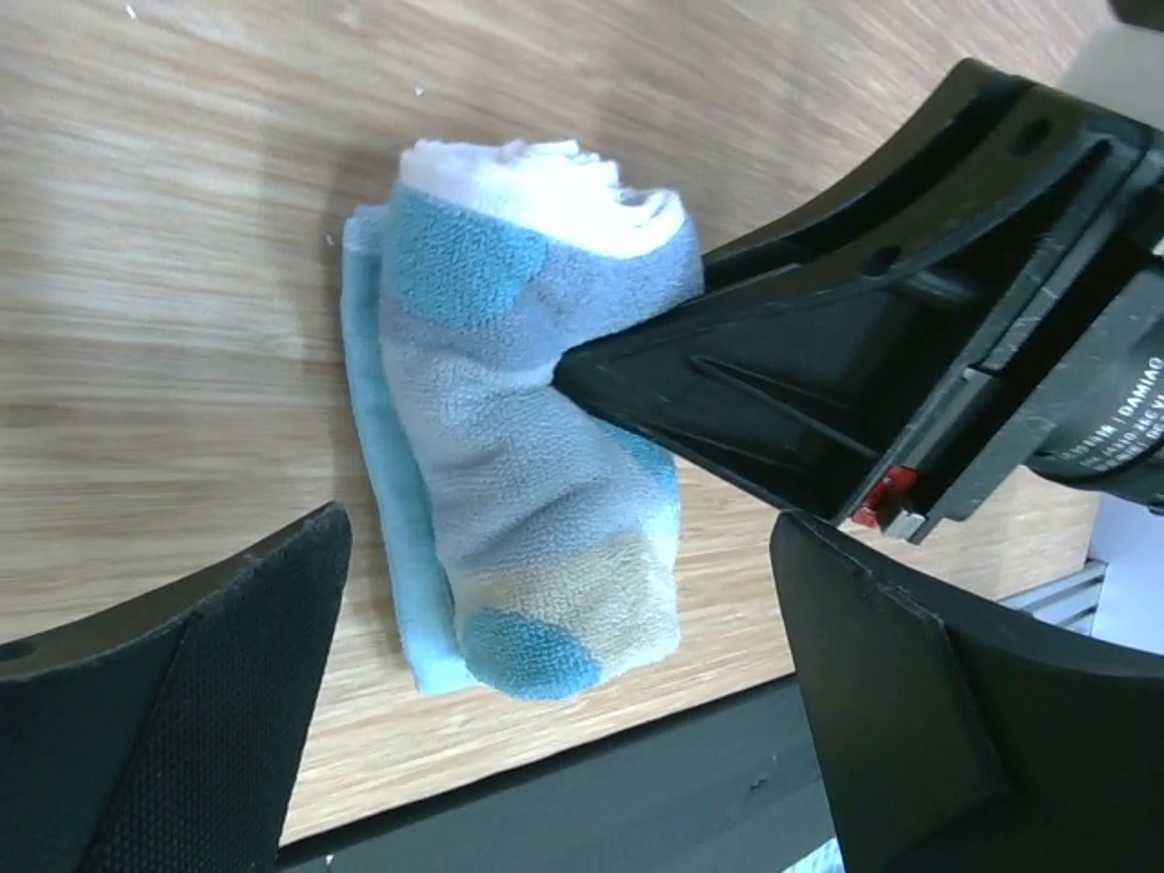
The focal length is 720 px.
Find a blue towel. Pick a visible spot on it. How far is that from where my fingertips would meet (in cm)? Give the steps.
Where the fingertips would meet: pixel (567, 528), depth ≈ 14.9 cm
Blue towel: pixel (531, 517), depth ≈ 16.0 cm
Ahead = object depth - fingertip depth = 16.0 - 14.9 = 1.1 cm
Right of the fingertips ≈ -0.8 cm
Down from the fingertips ≈ -0.1 cm
Total distance = √(ahead² + right² + down²) = √(1.1² + (-0.8)² + (-0.1)²) = 1.4 cm
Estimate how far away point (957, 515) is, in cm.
16.7
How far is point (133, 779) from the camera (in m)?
0.075
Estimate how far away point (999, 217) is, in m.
0.130
